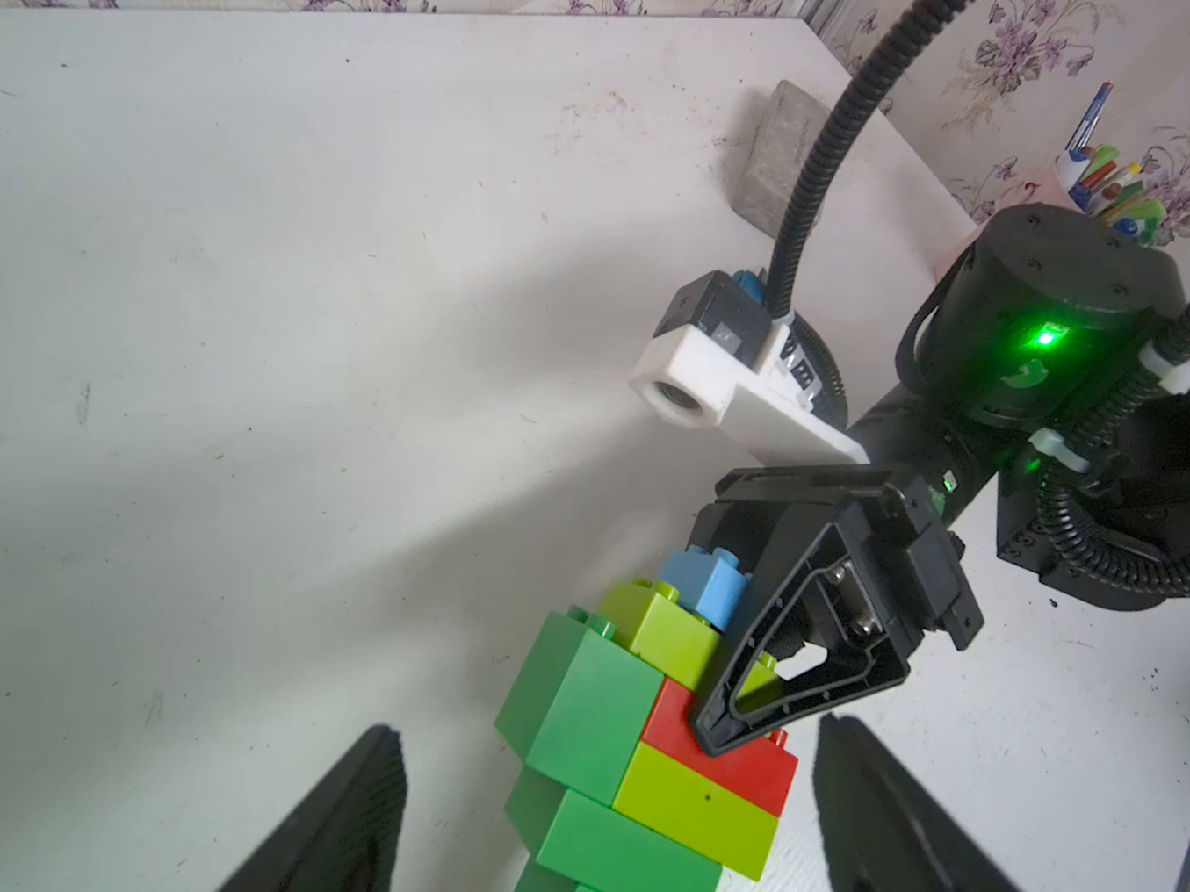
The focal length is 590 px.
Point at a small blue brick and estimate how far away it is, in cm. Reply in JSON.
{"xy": [701, 571], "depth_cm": 20.0}
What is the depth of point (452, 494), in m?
0.281
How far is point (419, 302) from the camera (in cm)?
32.2
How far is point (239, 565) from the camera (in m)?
0.236
